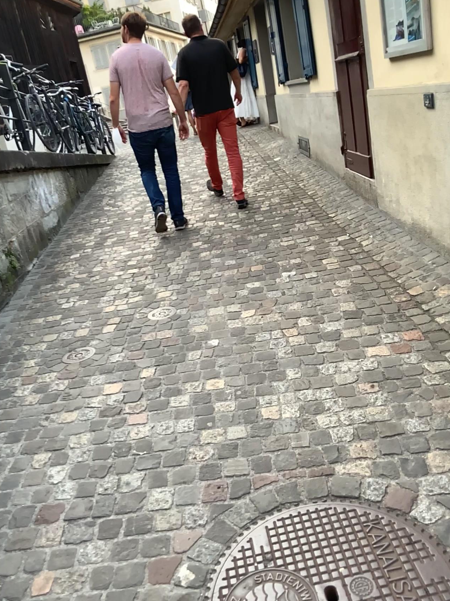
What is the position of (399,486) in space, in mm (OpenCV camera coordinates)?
(591, 628, 1917)

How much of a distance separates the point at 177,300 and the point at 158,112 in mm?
1959

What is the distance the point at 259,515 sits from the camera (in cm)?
191

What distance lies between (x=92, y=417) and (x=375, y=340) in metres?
1.42

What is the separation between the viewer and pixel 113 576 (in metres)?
1.79

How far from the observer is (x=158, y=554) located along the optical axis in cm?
183

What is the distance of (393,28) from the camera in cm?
340

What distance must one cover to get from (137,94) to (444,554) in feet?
13.9

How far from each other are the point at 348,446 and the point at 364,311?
1.12 m

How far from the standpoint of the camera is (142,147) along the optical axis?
487 cm

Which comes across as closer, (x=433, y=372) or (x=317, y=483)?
(x=317, y=483)

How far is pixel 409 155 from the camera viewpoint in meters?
3.60

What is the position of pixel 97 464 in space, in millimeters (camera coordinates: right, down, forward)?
(-516, 665, 2297)

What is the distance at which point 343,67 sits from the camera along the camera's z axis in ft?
15.3

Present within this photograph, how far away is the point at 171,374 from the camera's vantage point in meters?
2.85

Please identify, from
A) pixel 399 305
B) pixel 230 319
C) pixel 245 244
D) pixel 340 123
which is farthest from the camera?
pixel 340 123

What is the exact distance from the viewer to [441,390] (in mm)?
2352

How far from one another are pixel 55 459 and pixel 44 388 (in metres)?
0.65

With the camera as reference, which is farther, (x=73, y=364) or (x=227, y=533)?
(x=73, y=364)

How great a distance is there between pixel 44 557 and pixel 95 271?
2.83 metres

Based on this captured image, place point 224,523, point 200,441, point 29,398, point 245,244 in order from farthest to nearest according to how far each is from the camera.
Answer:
1. point 245,244
2. point 29,398
3. point 200,441
4. point 224,523

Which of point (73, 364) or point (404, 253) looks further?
point (404, 253)

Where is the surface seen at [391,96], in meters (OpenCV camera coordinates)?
(1.11, -1.36, 3.71)
